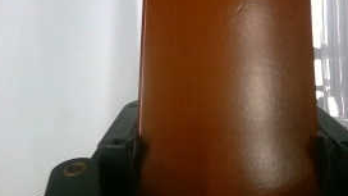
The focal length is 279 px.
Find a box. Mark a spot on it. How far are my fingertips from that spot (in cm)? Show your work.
Where the fingertips would meet: at (213, 123), depth ~ 11.2 cm
Box: at (228, 108), depth ~ 8.1 cm
Ahead = object depth - fingertip depth = 8.1 - 11.2 = -3.1 cm
Right of the fingertips ~ 0.2 cm
Down from the fingertips ~ -0.6 cm
Straight-line distance = sqrt(ahead**2 + right**2 + down**2) = sqrt((-3.1)**2 + 0.2**2 + (-0.6)**2) = 3.2 cm
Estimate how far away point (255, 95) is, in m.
0.081
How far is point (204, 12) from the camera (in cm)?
8.4
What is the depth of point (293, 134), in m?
0.080
